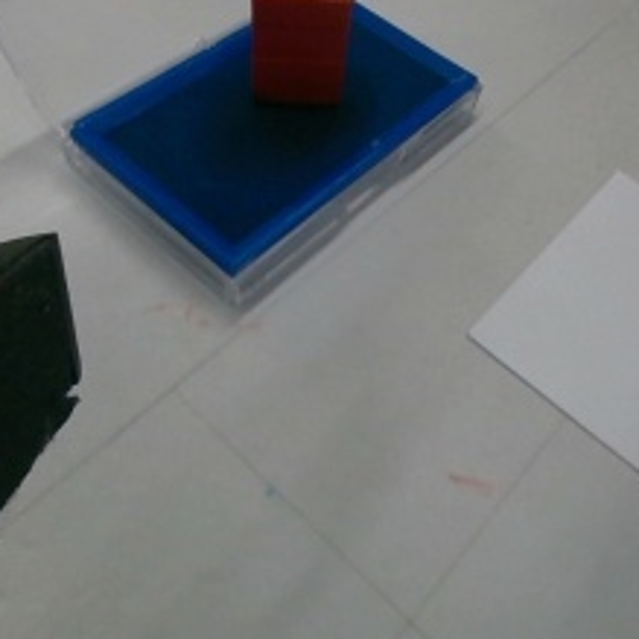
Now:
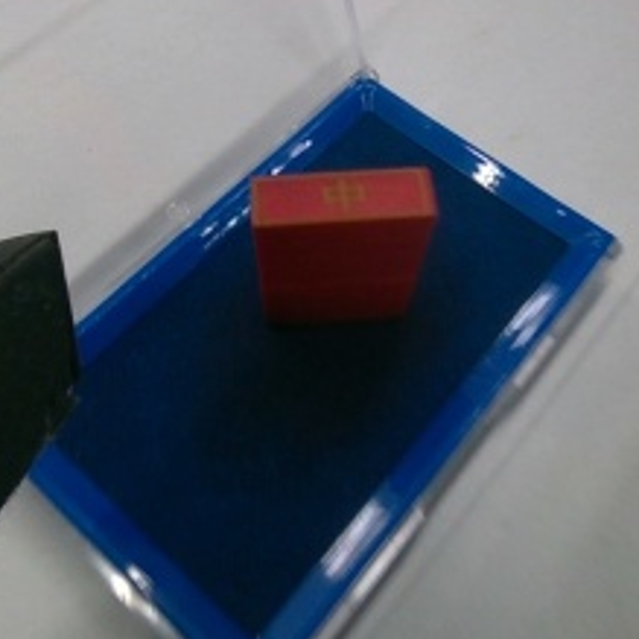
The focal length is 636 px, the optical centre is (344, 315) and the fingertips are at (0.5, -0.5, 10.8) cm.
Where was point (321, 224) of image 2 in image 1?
[288, 1]
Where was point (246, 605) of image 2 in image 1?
[228, 228]
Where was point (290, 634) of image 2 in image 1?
[254, 246]
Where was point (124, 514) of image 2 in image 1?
[158, 183]
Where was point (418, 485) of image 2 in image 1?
[339, 184]
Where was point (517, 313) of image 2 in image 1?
[410, 114]
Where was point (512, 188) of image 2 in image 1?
[415, 49]
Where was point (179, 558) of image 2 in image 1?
[190, 205]
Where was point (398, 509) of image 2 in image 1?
[327, 194]
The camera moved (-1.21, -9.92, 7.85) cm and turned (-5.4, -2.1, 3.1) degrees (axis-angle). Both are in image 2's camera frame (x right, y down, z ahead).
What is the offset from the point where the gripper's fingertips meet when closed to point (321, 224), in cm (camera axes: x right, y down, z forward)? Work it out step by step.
In image 1: (288, 1)
Lens distortion: small
Corrected for the turn = (288, 1) rotated by (5.4, 2.1, -3.1) degrees = (290, -73)
Parallax in y = -73 - 224 = -297 px
Pixels from centre = -73 - 315 = -388 px
Depth = (focal length * move down - pixels from centre * move ahead) / parallax = (636 * (-9.92) - (-388) * 7.85) / (-297) = (-6309.12 - (-3045.8)) / (-297) = -3263.32 / (-297) = 11.0 cm
Right of the camera = (x - centre x) * depth / focal length = (321 - 344) * 11.0 / 636 = -0.4 cm
Down from the camera = (y - centre y) * depth / focal length = (224 - 315) * 11.0 / 636 = -1.6 cm
From the fingertips = (right, down, depth) - fingertips = (-0.4, -1.6, 11.0) - (0.5, -0.5, 10.8) = (-0.9, -1.1, 0.2) cm
Between the fingers? maybe
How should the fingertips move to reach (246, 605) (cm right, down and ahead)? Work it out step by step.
In image 1: (228, 228)
Lens distortion: small
Corrected for the turn = (228, 228) rotated by (5.4, 2.1, -3.1) degrees = (244, 173)
Parallax in y = 173 - 605 = -432 px
Pixels from centre = 173 - 315 = -142 px
Depth = (focal length * move down - pixels from centre * move ahead) / parallax = (636 * (-9.92) - (-142) * 7.85) / (-432) = (-6309.12 - (-1114.7)) / (-432) = -5194.42 / (-432) = 12.0 cm
Right of the camera = (x - centre x) * depth / focal length = (246 - 344) * 12.0 / 636 = -1.8 cm
Down from the camera = (y - centre y) * depth / focal length = (605 - 315) * 12.0 / 636 = 5.5 cm
From the fingertips = (right, down, depth) - fingertips = (-1.8, 5.5, 12.0) - (0.5, -0.5, 10.8) = (-2.3, 6.0, 1.2) cm
Between the fingers? no
